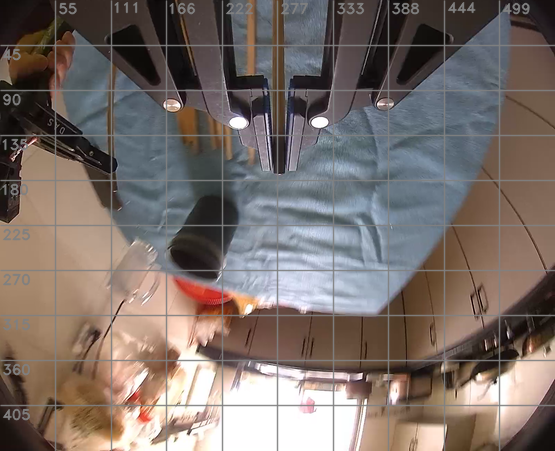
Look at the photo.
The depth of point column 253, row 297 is 21.0 inches.
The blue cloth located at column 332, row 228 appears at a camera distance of 12.1 inches.
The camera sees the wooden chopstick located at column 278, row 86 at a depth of 4.3 inches.
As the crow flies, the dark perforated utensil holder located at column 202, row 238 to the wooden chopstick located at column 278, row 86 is 8.0 inches.
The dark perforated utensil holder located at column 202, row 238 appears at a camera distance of 10.1 inches.
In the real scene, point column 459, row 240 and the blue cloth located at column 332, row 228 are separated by 41.0 inches, point to point.
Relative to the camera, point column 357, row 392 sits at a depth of 46.2 inches.
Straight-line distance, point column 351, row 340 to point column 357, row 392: 21.4 inches.
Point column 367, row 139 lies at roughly 8.1 inches from the camera.
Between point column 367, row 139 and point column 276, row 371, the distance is 63.2 inches.
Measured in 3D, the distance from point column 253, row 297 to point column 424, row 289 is 48.0 inches.
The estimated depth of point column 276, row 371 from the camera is 50.1 inches.
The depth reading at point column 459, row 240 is 32.8 inches.
